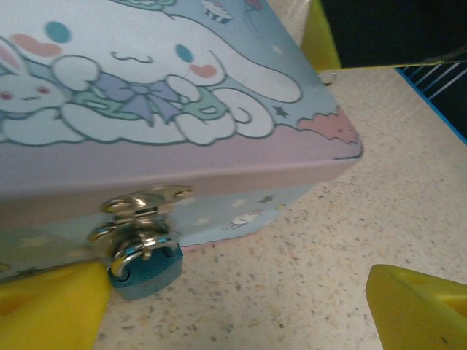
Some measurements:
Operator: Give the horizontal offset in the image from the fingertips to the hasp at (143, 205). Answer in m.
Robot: 0.023 m to the left
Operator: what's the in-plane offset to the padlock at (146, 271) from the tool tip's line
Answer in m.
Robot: 0.029 m to the left, then 0.004 m up
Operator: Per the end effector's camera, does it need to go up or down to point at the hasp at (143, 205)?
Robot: Up
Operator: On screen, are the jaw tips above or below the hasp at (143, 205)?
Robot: Below
